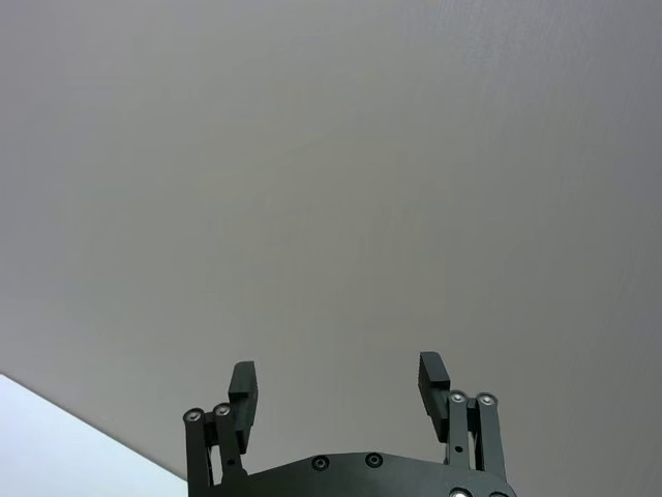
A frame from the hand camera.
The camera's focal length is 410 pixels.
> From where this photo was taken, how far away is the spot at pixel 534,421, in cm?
about 24 centimeters
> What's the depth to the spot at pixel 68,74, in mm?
about 351 millimeters
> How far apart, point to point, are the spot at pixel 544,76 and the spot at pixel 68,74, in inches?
about 15 inches
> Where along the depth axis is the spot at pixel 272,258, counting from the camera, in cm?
about 30 centimeters
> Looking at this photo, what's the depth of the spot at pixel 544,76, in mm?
about 230 millimeters
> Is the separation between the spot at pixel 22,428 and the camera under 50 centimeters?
yes
